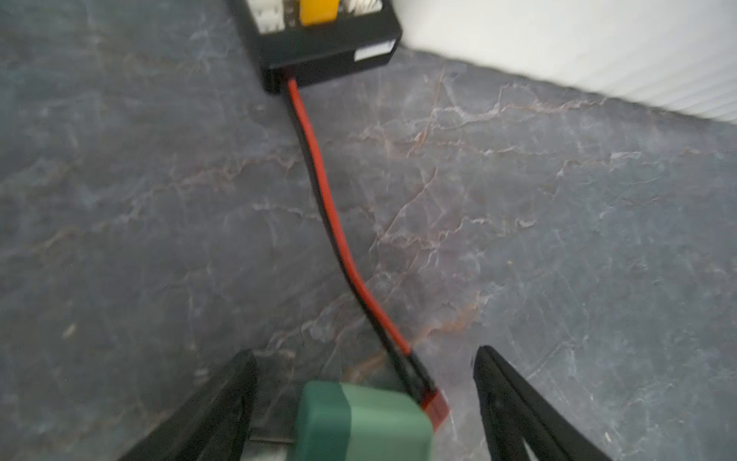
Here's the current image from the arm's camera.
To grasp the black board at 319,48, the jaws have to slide left.
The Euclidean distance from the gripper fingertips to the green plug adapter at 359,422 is 0.015 metres.
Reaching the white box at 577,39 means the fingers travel 0.103 metres right, 0.106 metres up and 0.086 metres forward.
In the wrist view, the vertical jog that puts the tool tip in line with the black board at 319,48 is 0.101 metres up.
